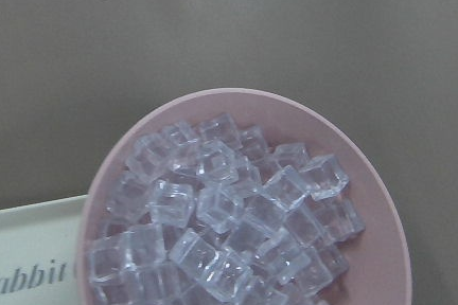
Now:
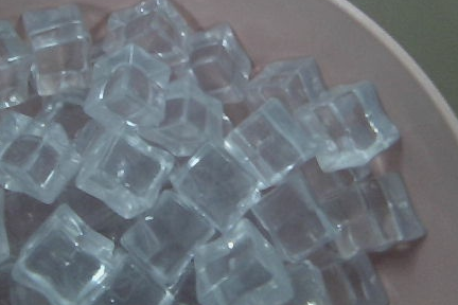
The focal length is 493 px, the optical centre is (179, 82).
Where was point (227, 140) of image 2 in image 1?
[265, 188]
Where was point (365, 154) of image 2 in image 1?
[333, 190]
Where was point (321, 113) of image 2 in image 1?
[312, 171]
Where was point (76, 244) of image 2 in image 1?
[200, 247]
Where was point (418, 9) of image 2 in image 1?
[339, 104]
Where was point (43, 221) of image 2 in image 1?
[180, 237]
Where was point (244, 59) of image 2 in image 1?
[266, 144]
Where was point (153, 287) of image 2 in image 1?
[240, 266]
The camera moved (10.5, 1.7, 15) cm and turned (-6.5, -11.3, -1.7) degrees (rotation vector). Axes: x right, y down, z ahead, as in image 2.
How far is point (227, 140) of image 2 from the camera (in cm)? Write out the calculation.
Match in image 1: (265, 188)
Lens distortion: small
Corrected for the turn = (265, 188) rotated by (6.5, 11.3, 1.7) degrees = (365, 139)
Shift in x = 365 - 227 = 138 px
Pixels from centre = 365 - 179 = 186 px
Depth = (focal length · move right - pixels from centre · move ahead) / shift = (493 · 10.5 - 186 · 15) / 138 = (5176.5 - 2790) / 138 = 2386.5 / 138 = 17.3 cm
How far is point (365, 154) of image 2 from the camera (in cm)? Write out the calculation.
Match in image 1: (333, 190)
Lens distortion: small
Corrected for the turn = (333, 190) rotated by (6.5, 11.3, 1.7) degrees = (441, 145)
Shift in x = 441 - 365 = 76 px
Pixels from centre = 441 - 179 = 262 px
Depth = (focal length · move right - pixels from centre · move ahead) / shift = (493 · 10.5 - 262 · 15) / 76 = (5176.5 - 3930) / 76 = 1246.5 / 76 = 16.4 cm
